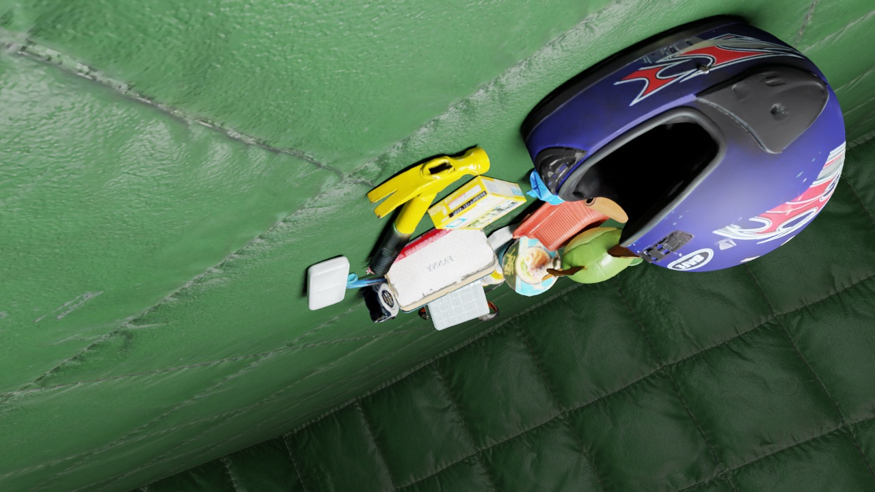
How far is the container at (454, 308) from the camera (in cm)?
124.1
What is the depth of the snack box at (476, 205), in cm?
85.1
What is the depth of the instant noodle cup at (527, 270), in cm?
119.3
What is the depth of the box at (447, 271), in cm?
96.9
